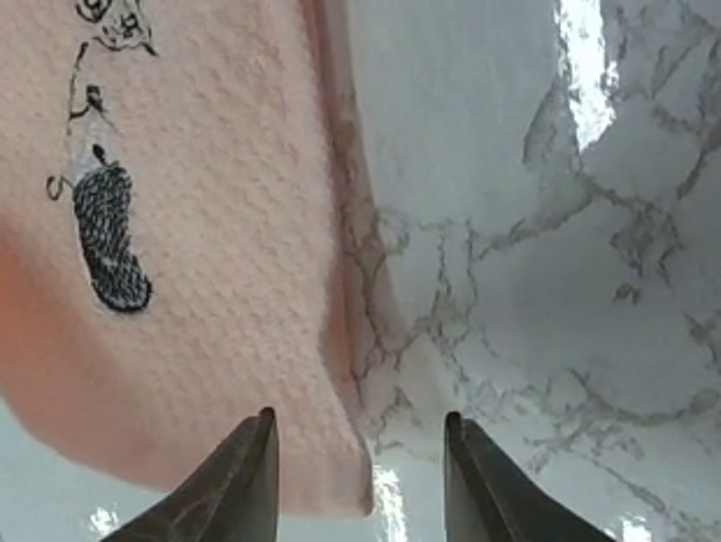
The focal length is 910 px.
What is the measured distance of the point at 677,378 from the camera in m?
0.143

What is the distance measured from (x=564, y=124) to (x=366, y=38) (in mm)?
36

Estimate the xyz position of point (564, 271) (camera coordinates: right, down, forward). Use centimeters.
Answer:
(3.3, 0.0, 14.7)

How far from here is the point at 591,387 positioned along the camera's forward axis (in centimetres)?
15.2

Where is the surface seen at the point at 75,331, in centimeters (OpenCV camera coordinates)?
(-6.5, 1.4, 20.8)

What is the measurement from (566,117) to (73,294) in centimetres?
12.2

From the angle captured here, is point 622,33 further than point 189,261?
No

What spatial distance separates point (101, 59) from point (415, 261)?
7.2 cm

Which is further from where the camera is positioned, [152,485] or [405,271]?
[152,485]

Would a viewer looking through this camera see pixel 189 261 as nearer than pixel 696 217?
No

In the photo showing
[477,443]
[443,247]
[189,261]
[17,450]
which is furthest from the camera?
[17,450]

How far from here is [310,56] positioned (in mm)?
152

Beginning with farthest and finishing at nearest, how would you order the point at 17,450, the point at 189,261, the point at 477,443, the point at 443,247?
the point at 17,450 → the point at 189,261 → the point at 443,247 → the point at 477,443

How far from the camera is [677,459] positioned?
5.86 inches

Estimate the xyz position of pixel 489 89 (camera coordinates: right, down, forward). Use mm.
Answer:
(20, -28, 142)

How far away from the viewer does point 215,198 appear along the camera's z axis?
17.3 centimetres

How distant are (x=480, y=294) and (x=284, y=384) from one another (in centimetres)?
4.6

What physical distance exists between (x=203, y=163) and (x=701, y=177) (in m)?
0.087

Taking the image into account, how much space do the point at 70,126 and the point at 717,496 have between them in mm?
143

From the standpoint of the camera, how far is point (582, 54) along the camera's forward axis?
0.132 metres

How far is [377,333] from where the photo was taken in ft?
0.570

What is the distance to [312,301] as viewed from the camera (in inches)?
6.72

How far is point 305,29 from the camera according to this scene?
150mm
